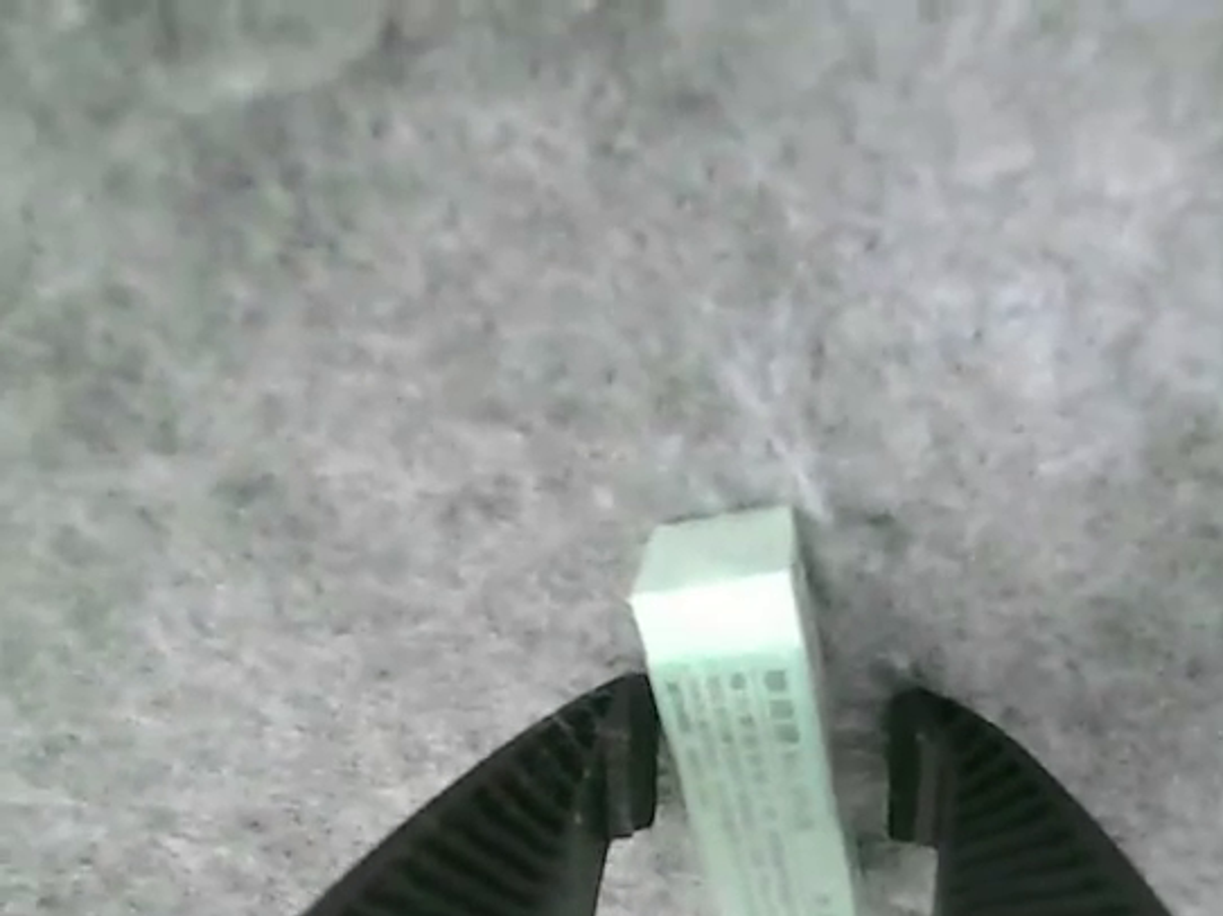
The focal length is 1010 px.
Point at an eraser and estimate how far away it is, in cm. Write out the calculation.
Position in the image: (734, 655)
Edge pixels: (682, 784), (828, 754)
Size in the image = √((828 - 682)² + (784 - 754)²) = 149 px
True size ≈ 1.8 cm
Distance from the camera = focal length · true size / size in the image = 1010 · 1.8 / 149 = 12.2 cm
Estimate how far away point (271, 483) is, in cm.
12.6
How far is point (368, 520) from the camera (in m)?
0.13
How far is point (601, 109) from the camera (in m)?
0.11
